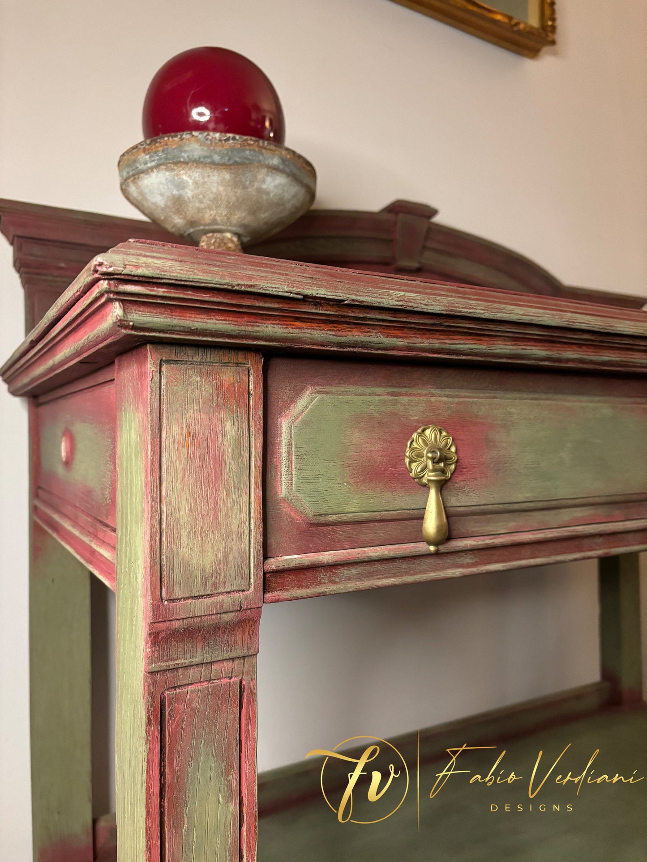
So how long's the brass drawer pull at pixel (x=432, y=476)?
Measured along its longest side, the brass drawer pull at pixel (x=432, y=476) is about 7 centimetres.
